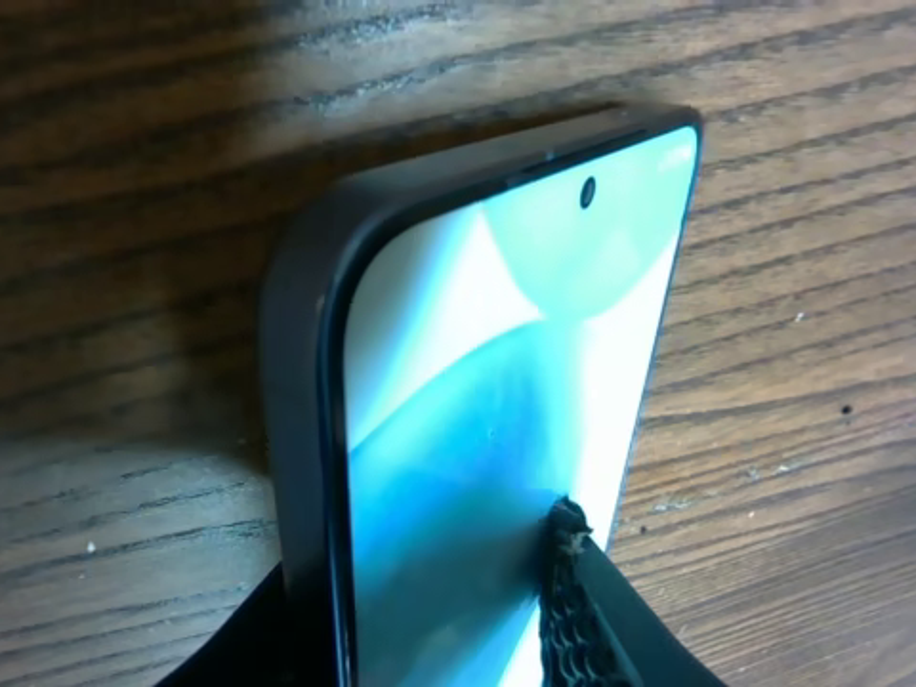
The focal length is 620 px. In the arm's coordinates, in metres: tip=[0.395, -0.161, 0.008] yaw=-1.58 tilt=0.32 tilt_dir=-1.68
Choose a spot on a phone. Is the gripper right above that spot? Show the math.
Phone: at (468, 283)
Going straight down, the gripper lands at: (411, 563)
Error right in the picture ≈ 0.005 m
Error up in the picture ≈ 0.047 m
Picture right, in the arm's axes = (cos(yaw), sin(yaw)) = (cos(-1.58), sin(-1.58)) = (-0.009, -1.000)
Picture up, in the arm's axes = (-sin(yaw), cos(yaw)) = (1.000, -0.009)
Move = error right × picture right + error up × picture up = 0.005 × (-0.009, -1.000) + 0.047 × (1.000, -0.009) = (0.047, -0.005) m
New position = tip + move = (0.395, -0.161) + (0.047, -0.005) = (0.442, -0.166) m
Length of the move = √(0.047² + (-0.005)²) = 0.047 m
Lined up (within 0.02 m)? 0.047 ≥ 0.02, so no
